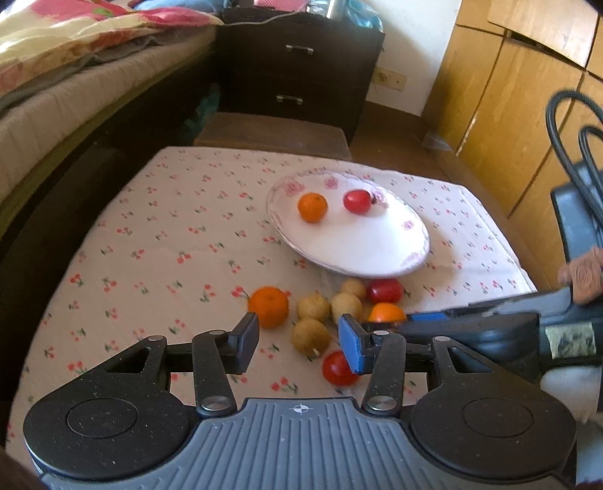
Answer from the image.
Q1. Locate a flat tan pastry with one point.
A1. I can't see the flat tan pastry here.

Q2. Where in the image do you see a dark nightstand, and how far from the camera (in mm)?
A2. (298, 68), 823 millimetres

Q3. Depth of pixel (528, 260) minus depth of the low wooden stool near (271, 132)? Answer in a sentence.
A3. That's about 169 millimetres.

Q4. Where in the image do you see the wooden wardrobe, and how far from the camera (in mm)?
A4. (509, 113), 696 millimetres

